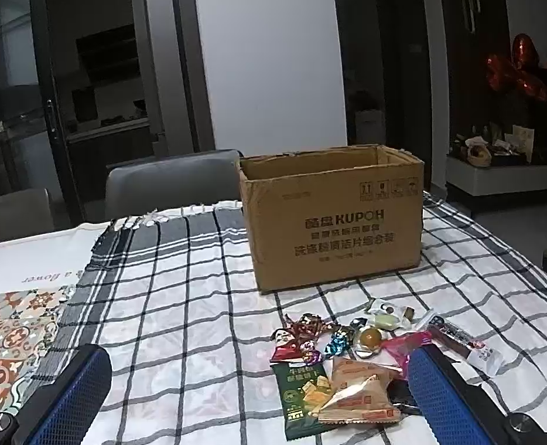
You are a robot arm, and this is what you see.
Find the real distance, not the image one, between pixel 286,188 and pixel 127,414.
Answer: Just about 299 millimeters.
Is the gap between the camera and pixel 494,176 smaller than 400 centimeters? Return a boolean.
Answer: True
